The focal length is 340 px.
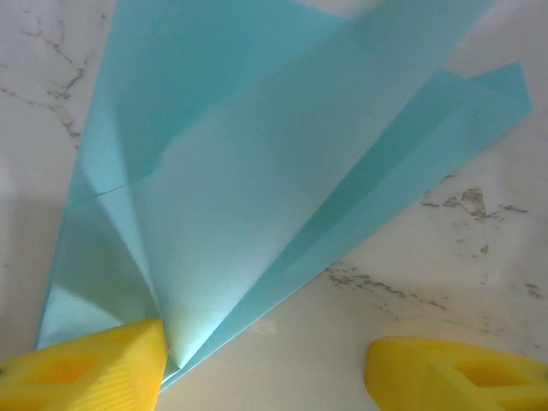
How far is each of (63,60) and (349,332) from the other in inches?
3.83

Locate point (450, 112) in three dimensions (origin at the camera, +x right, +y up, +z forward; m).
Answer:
(0.038, 0.020, 0.071)

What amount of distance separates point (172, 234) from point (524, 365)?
0.082 meters

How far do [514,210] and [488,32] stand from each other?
0.038m

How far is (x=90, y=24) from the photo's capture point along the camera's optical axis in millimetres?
77

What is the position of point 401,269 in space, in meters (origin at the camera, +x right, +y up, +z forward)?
(0.031, -0.015, 0.081)

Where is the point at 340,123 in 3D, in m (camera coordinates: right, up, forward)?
(0.015, 0.019, 0.075)

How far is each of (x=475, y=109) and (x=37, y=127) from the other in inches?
4.08

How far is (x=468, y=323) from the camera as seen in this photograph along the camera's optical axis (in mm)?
82

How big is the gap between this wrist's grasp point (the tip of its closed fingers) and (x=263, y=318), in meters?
0.009

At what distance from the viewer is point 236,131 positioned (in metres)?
0.078

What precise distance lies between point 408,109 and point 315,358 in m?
0.066

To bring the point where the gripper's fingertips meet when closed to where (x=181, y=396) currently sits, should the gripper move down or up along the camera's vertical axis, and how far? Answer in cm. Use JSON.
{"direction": "down", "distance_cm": 1.9}

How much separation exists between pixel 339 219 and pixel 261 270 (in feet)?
0.076

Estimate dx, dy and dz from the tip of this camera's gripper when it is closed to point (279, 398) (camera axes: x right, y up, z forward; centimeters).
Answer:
(0.1, -1.7, 0.1)

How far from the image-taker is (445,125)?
72mm

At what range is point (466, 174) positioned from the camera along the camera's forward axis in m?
0.074

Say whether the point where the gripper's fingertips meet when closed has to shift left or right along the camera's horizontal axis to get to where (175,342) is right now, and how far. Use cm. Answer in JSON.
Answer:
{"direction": "left", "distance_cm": 2.8}

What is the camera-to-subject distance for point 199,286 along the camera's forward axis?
0.289 ft

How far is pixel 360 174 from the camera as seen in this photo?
77 millimetres

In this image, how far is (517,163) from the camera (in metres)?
0.072

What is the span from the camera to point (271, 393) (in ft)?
0.308
